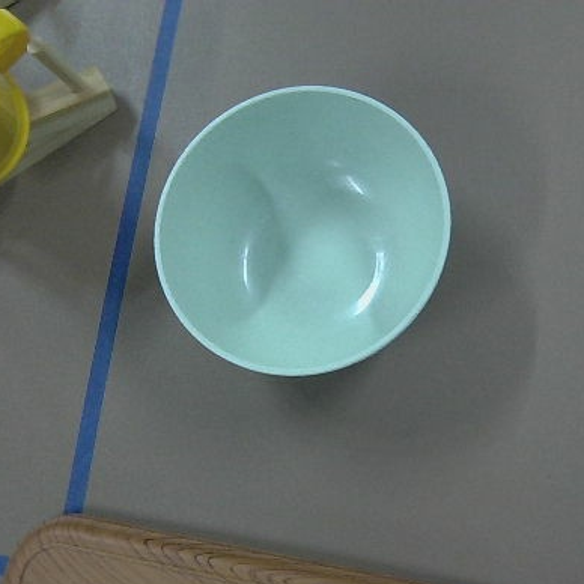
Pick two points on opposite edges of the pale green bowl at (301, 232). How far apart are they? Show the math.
Real size ≈ 13.4 cm
Opposite edges: (155, 231), (449, 231)
Size in pixels = 449 - 155 = 294 px
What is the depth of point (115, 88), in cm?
40.4
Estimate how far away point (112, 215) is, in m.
0.389
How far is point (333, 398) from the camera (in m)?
0.355
